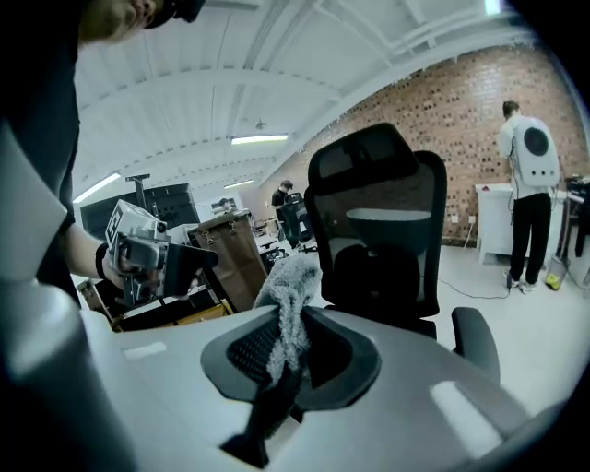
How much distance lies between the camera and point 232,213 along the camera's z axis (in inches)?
24.78

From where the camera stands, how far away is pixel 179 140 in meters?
1.83

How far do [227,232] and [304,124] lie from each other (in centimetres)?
347.8

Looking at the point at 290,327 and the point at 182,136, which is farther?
the point at 182,136

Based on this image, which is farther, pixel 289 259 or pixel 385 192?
pixel 385 192

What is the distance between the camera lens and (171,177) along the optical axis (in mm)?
2894

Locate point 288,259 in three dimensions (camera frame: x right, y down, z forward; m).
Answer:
(-0.006, 0.019, 0.109)

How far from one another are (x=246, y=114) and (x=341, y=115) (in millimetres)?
1785

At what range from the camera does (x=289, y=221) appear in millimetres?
2298

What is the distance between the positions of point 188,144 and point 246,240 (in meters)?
2.98

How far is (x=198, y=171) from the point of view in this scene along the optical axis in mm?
3299

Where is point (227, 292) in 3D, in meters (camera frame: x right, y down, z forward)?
(-0.357, 0.295, 0.651)

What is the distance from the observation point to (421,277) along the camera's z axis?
345 mm

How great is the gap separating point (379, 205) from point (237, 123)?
3028mm

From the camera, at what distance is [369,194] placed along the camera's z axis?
0.43 meters

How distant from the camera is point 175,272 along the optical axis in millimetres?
164

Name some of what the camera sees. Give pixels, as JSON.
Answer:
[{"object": "cloth", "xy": [288, 294]}]

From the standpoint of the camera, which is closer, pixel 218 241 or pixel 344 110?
pixel 218 241
